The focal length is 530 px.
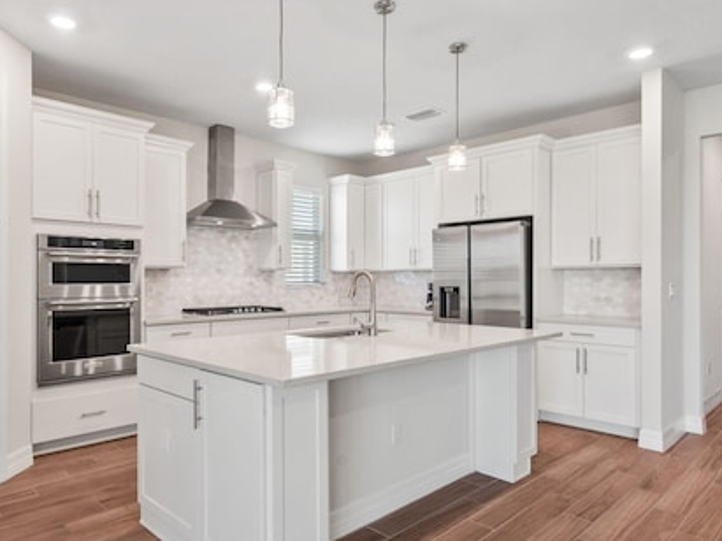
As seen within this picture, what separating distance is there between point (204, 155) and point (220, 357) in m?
3.44

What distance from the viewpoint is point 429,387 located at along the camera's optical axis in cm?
295

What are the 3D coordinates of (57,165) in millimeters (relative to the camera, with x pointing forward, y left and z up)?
(3471, 2106, 722)

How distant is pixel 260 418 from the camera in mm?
1825

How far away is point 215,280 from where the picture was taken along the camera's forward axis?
513 centimetres

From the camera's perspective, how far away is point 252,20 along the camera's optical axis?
9.84 feet

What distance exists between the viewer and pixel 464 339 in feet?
9.19

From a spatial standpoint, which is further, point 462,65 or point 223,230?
point 223,230

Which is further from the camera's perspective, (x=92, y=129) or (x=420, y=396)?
(x=92, y=129)

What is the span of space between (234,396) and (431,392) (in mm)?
1353

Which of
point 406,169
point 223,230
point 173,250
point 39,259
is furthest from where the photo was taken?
point 406,169

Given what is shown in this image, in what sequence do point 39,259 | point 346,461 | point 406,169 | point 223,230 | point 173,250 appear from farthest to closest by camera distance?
point 406,169
point 223,230
point 173,250
point 39,259
point 346,461

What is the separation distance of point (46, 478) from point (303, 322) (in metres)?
2.62

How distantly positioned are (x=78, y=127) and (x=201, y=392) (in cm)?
254

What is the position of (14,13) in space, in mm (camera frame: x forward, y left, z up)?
(2793, 1937, 1438)

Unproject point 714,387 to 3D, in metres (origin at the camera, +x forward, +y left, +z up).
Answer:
(5.09, -3.14, -1.06)

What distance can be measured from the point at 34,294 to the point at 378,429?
7.91 ft

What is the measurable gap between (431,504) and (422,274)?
365 centimetres

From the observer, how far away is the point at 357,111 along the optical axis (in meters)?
4.77

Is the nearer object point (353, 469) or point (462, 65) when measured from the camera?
point (353, 469)

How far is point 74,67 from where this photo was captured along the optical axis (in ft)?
11.7

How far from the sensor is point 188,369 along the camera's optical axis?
7.09ft

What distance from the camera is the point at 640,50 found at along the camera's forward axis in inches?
143
